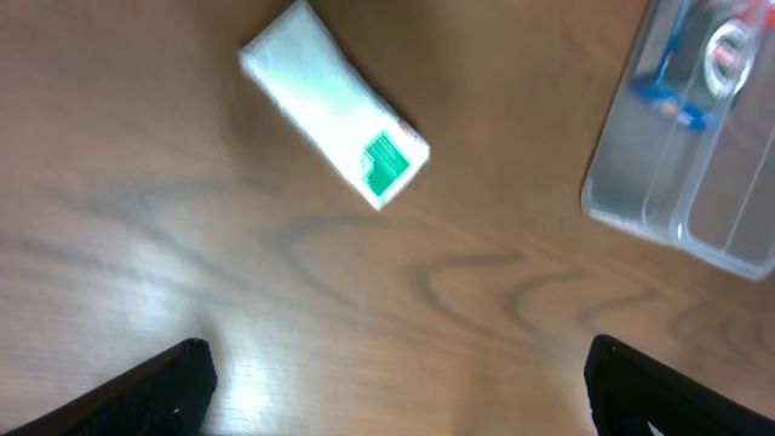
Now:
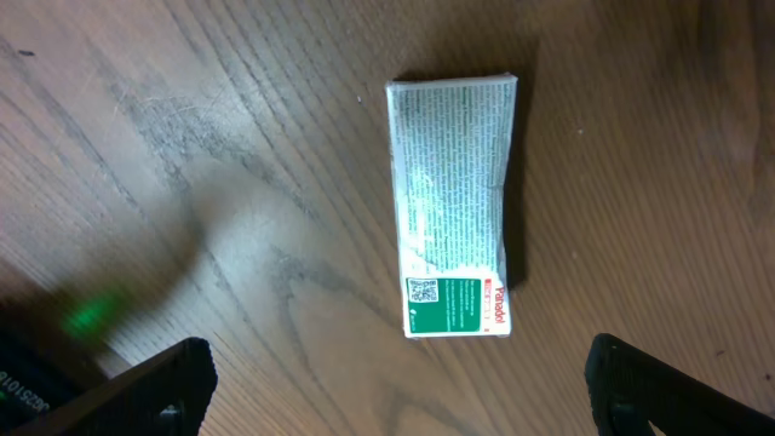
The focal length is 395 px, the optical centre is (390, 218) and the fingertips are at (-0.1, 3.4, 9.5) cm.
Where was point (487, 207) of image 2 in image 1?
[348, 78]
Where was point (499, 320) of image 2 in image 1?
[415, 142]
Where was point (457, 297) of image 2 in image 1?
[381, 150]
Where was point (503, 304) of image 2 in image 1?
[409, 130]
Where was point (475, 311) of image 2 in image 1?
[397, 151]
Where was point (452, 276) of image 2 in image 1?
[367, 139]
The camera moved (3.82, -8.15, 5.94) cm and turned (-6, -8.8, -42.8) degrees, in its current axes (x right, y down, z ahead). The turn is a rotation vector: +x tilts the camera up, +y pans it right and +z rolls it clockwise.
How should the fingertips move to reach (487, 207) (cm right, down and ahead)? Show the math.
Match in image 1: (348, 78)
Lens distortion: small
With the camera's turn undone = (348, 78) rotated by (6, 8.8, 42.8) degrees = (531, 62)
Disparity in y = 62 - 207 = -145 px
Pixels from centre = 62 - 218 = -156 px
Depth = (focal length × move down - pixels from centre × move ahead) / disparity = (395 × (-8.15) - (-156) × 5.94) / (-145) = (-3219.25 - (-926.64)) / (-145) = -2292.61 / (-145) = 15.8 cm
Right of the camera = (x - centre x) × depth / focal length = (487 - 390) × 15.8 / 395 = 3.9 cm
Down from the camera = (y - centre y) × depth / focal length = (207 - 218) × 15.8 / 395 = -0.4 cm
From the fingertips = (right, down, depth) - fingertips = (3.9, -0.4, 15.8) - (-0.1, 3.4, 9.5) = (4.0, -3.8, 6.3) cm
Between the fingers? no
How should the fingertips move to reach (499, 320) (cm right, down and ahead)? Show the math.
Match in image 1: (415, 142)
Lens distortion: small
With the camera's turn undone = (415, 142) rotated by (6, 8.8, 42.8) degrees = (536, 161)
Disparity in y = 161 - 320 = -159 px
Pixels from centre = 161 - 218 = -57 px
Depth = (focal length × move down - pixels from centre × move ahead) / disparity = (395 × (-8.15) - (-57) × 5.94) / (-159) = (-3219.25 - (-338.58)) / (-159) = -2880.67 / (-159) = 18.1 cm
Right of the camera = (x - centre x) × depth / focal length = (499 - 390) × 18.1 / 395 = 5.0 cm
Down from the camera = (y - centre y) × depth / focal length = (320 - 218) × 18.1 / 395 = 4.7 cm
From the fingertips = (right, down, depth) - fingertips = (5.0, 4.7, 18.1) - (-0.1, 3.4, 9.5) = (5.1, 1.3, 8.6) cm
Between the fingers? no
